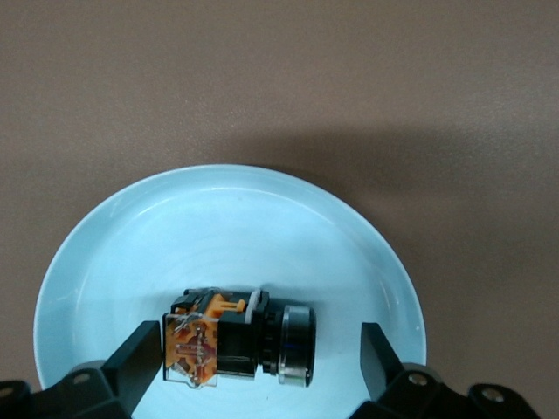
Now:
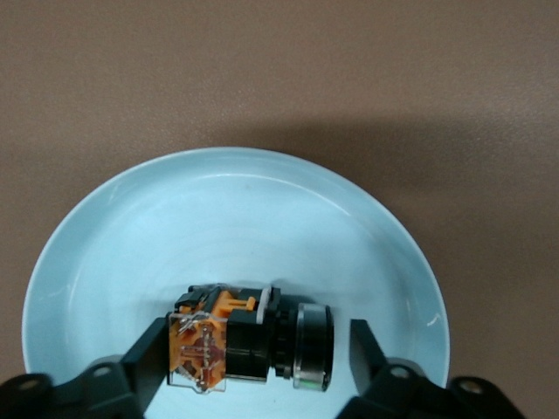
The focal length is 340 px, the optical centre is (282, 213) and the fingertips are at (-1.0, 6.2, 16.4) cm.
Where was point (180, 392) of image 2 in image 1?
[175, 387]
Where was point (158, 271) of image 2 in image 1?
[158, 277]
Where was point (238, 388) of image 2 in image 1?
[228, 384]
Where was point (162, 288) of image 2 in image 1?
[162, 291]
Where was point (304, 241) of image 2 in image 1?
[292, 248]
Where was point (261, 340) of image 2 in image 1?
[249, 339]
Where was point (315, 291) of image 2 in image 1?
[301, 294]
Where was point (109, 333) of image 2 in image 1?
[113, 333]
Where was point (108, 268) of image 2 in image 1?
[113, 274]
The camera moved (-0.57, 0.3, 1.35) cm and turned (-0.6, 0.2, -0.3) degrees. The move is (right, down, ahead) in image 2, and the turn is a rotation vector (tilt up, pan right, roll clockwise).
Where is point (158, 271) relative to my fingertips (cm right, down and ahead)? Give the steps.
Same point in image 1: (158, 277)
Lens distortion: small
Corrected for the turn = (158, 277) rotated by (0.6, -0.2, 0.3) degrees = (157, 273)
Disparity in y = 273 - 271 = 2 px, too small to triangulate
Depth by eye ≈ 15.3 cm
Right of the camera = (x - centre x) · depth / focal length = (158 - 282) · 15.3 / 340 = -5.6 cm
Down from the camera = (y - centre y) · depth / focal length = (271 - 213) · 15.3 / 340 = 2.6 cm
Offset = (right, down, depth) - fingertips = (-5.6, 2.6, 15.3) - (-1.0, 6.2, 16.4) = (-4.6, -3.6, -1.1) cm
Would the fingertips close on that exact spot? no
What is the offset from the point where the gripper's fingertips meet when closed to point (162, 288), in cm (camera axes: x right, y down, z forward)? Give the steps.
Same point in image 1: (162, 291)
Lens distortion: small
Corrected for the turn = (162, 291) rotated by (0.6, -0.2, 0.3) degrees = (161, 287)
Disparity in x = 161 - 162 = -1 px, too small to triangulate
Depth by eye ≈ 15.4 cm
Right of the camera = (x - centre x) · depth / focal length = (162 - 282) · 15.4 / 340 = -5.4 cm
Down from the camera = (y - centre y) · depth / focal length = (288 - 213) · 15.4 / 340 = 3.4 cm
Offset = (right, down, depth) - fingertips = (-5.4, 3.4, 15.4) - (-1.0, 6.2, 16.4) = (-4.4, -2.8, -1.0) cm
Would the fingertips close on that exact spot? no
